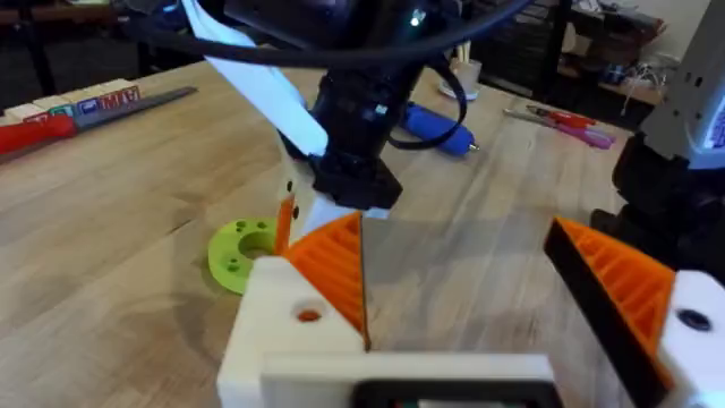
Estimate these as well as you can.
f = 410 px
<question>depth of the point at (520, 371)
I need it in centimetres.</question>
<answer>around 9.1 centimetres</answer>
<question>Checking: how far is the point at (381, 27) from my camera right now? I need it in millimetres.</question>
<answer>around 228 millimetres</answer>
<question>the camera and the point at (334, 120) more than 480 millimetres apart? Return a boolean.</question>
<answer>false</answer>
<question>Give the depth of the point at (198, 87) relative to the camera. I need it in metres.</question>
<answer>around 0.671 metres</answer>
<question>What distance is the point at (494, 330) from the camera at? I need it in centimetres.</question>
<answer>around 36.5 centimetres</answer>
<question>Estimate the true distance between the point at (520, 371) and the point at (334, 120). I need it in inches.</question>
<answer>around 8.4 inches</answer>
